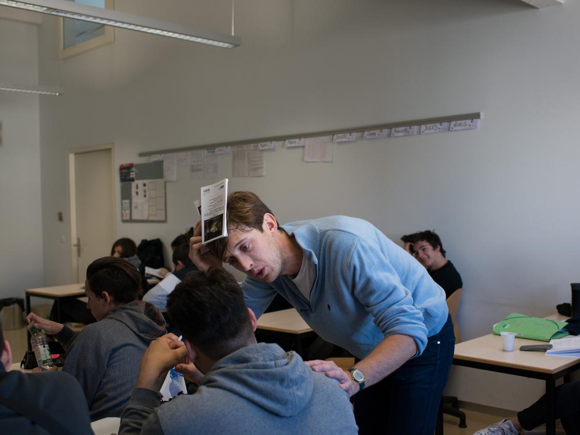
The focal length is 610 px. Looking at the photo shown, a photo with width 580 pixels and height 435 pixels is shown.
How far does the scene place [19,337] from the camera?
695cm

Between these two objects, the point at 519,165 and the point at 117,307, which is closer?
the point at 117,307

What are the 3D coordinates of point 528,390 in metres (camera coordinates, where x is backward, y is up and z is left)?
(-3.94, -1.12, -1.54)

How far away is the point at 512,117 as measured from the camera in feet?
13.0

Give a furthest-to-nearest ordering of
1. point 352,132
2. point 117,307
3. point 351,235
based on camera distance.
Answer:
point 352,132, point 117,307, point 351,235

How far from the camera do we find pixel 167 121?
647 centimetres

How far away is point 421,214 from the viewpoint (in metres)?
4.39

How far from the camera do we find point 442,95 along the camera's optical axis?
4.26 meters

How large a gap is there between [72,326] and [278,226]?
4.82 metres

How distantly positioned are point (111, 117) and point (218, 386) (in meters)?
6.56

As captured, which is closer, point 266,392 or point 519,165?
point 266,392

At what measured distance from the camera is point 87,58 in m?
7.56

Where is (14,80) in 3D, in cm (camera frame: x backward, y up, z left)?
(-807, 183, 368)

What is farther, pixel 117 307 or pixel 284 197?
pixel 284 197

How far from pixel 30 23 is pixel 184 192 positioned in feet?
13.0

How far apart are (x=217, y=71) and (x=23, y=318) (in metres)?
4.13

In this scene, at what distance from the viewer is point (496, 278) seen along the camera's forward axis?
4.06 metres

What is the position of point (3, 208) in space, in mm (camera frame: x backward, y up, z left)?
(-8042, 115, 3811)

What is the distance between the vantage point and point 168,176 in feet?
21.1

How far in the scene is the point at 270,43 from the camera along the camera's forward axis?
544 centimetres

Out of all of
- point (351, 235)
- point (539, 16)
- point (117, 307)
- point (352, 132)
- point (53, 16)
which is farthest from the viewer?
point (53, 16)

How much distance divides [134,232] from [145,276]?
1.23 metres

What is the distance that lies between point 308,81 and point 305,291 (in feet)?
11.8
